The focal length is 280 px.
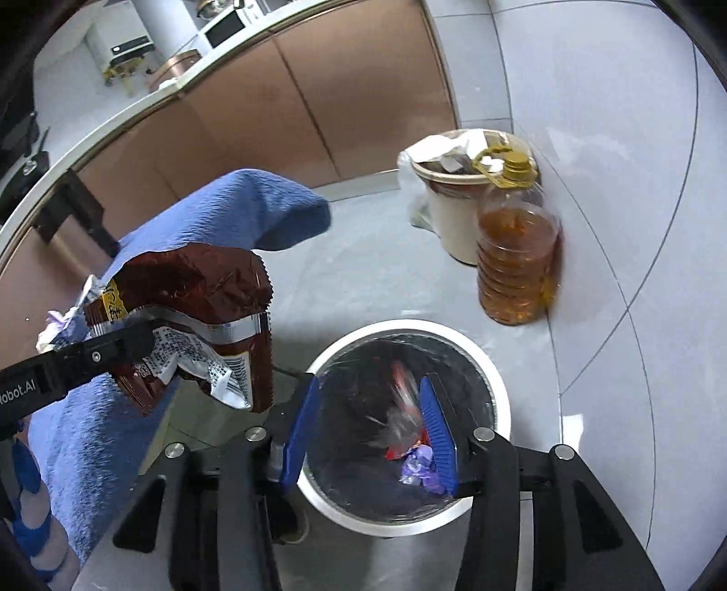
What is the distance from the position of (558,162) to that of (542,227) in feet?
0.395

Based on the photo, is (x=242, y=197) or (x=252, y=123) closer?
(x=242, y=197)

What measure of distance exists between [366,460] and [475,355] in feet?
0.770

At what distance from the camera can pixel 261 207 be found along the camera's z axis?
318 mm

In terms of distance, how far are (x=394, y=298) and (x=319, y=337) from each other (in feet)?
0.710

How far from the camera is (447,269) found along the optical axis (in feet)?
2.309

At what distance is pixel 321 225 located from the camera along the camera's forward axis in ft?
1.303

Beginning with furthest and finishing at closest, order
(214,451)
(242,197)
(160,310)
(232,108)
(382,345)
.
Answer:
1. (232,108)
2. (382,345)
3. (242,197)
4. (160,310)
5. (214,451)

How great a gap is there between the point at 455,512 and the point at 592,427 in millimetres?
247

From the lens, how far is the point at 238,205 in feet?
0.930

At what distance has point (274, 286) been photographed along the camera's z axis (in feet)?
2.909

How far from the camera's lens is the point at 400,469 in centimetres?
38.1

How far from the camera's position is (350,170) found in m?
0.948

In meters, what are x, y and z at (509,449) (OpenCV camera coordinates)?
(0.041, 0.041, 0.066)

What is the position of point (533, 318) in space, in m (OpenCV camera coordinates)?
(0.364, 0.020, 0.543)

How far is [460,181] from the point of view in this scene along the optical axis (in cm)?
45.6

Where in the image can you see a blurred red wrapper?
(405, 400)

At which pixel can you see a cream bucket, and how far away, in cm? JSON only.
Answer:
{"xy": [450, 218], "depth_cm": 58.2}

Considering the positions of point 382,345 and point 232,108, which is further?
point 232,108
